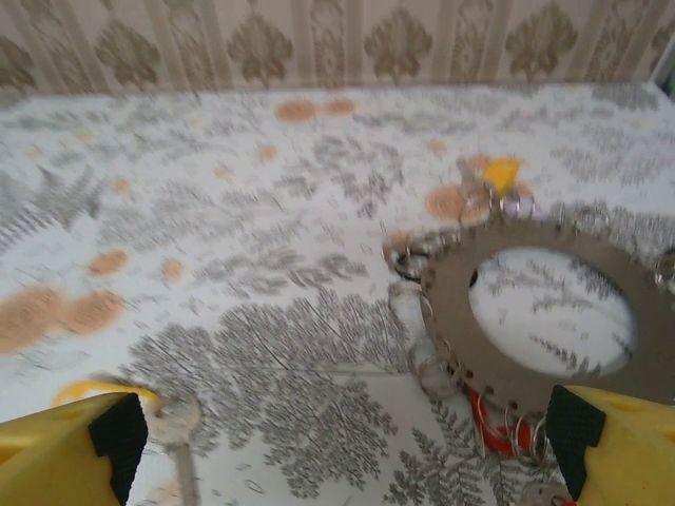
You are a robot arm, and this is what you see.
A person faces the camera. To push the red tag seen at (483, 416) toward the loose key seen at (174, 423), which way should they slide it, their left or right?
right
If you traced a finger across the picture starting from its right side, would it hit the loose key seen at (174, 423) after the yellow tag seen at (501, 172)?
yes
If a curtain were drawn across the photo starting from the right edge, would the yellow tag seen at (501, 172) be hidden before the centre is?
yes
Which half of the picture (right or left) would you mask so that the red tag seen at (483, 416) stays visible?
left
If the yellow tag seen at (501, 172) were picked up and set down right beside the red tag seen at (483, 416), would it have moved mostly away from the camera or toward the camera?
toward the camera
